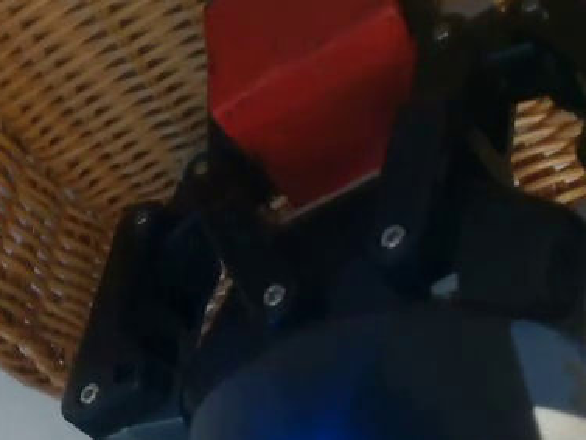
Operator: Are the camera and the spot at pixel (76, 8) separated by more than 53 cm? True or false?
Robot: False.
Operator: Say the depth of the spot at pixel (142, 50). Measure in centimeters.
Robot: 28.2 cm.
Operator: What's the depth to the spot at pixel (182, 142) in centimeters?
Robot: 30.7 cm.
